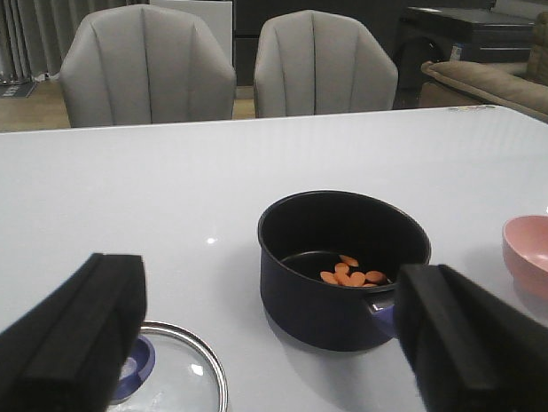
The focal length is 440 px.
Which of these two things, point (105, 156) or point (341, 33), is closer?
point (105, 156)

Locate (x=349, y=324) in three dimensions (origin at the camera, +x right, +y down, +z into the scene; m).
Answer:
(0.068, 0.105, 0.396)

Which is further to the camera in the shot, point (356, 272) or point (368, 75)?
point (368, 75)

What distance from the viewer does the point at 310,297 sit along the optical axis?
15.32 inches

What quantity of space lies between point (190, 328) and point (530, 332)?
1.298 ft

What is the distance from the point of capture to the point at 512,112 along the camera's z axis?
1.112 m

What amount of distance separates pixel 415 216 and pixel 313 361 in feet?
1.037

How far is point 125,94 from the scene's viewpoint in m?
1.124

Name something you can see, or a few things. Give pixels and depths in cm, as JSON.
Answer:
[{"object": "lid", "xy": [180, 384], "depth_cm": 38.6}, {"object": "ham", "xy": [350, 275], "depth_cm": 51.4}]

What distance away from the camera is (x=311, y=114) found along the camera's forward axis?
4.304 feet

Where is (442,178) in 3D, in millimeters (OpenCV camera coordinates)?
(293, -49, 760)

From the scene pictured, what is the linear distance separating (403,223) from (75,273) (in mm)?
400

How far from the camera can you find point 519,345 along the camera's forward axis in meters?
0.076

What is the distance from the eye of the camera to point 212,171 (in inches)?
28.79

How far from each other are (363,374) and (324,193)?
7.64 inches

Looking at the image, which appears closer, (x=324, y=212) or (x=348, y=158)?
(x=324, y=212)

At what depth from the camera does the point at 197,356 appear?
1.349ft

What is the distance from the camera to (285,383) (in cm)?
39.2
